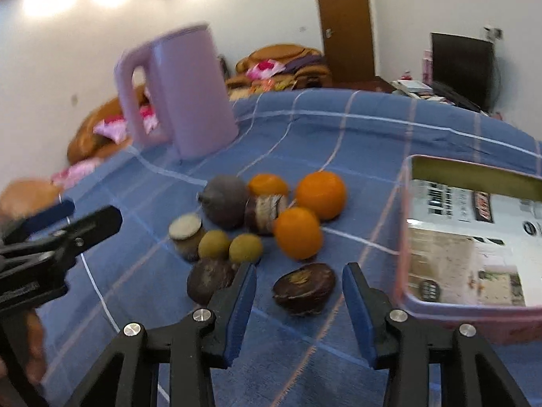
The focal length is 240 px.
Does nudging the flatter dark brown fruit located at column 302, row 291 on its left side, as the camera sees it, move it farther or closer, relative to the pink kettle?
1) farther
2) closer
1) farther
Claim one: the pink kettle is bigger than the flatter dark brown fruit located at column 302, row 291. Claim two: the flatter dark brown fruit located at column 302, row 291 is bigger than the pink kettle. Which claim is true, claim two or claim one?
1) claim one
2) claim two
1) claim one
Approaching the pink kettle to sweep it over to the flatter dark brown fruit located at column 302, row 291: come at it from the right or left, in camera terms?
1) left
2) right
1) left
If a fog effect that thickens with distance were added to this image, which of the pink kettle or the flatter dark brown fruit located at column 302, row 291 would look more washed out?
1) the flatter dark brown fruit
2) the pink kettle
2) the pink kettle
